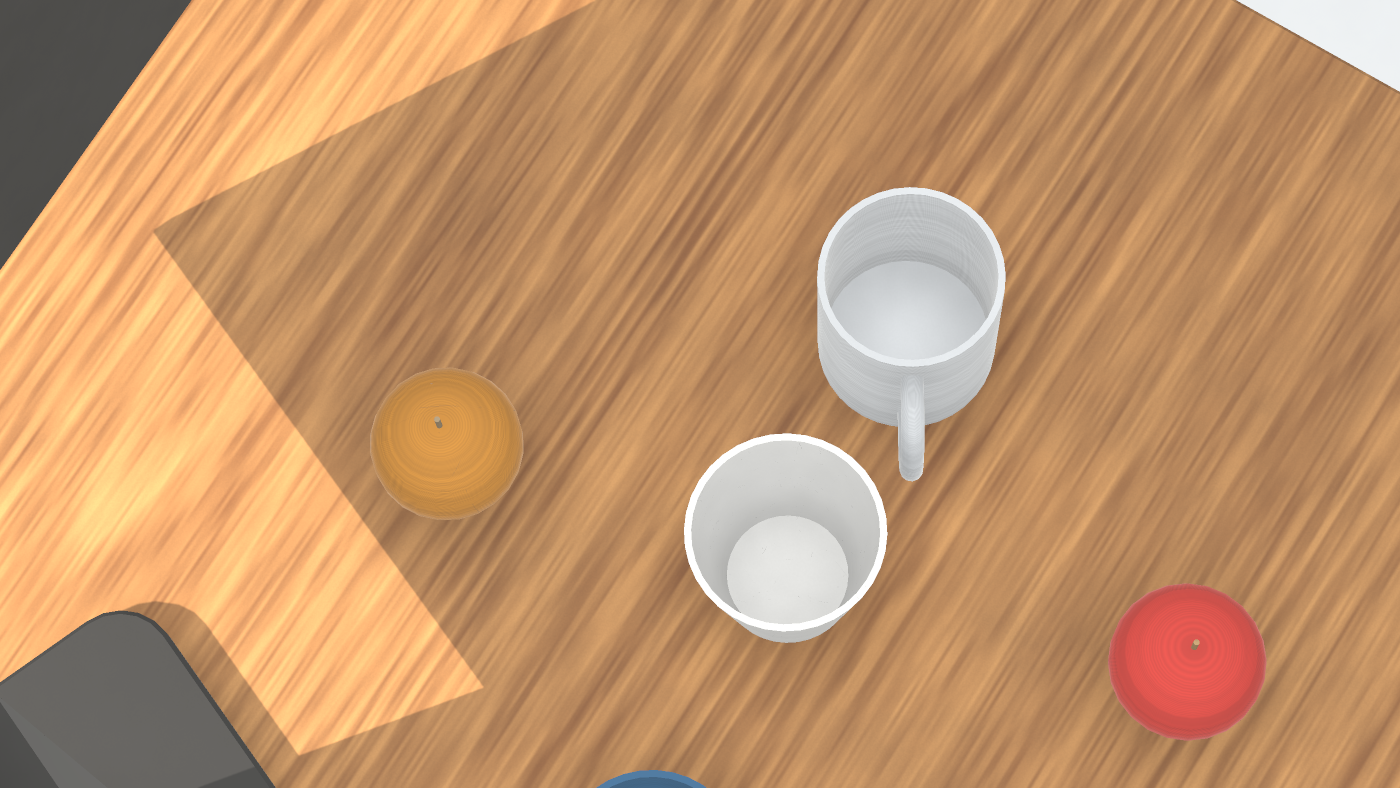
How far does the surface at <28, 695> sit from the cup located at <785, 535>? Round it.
1 foot
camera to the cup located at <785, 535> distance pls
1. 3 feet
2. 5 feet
2.
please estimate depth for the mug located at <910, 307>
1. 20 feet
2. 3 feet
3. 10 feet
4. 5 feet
4.
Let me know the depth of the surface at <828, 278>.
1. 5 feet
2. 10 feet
1.
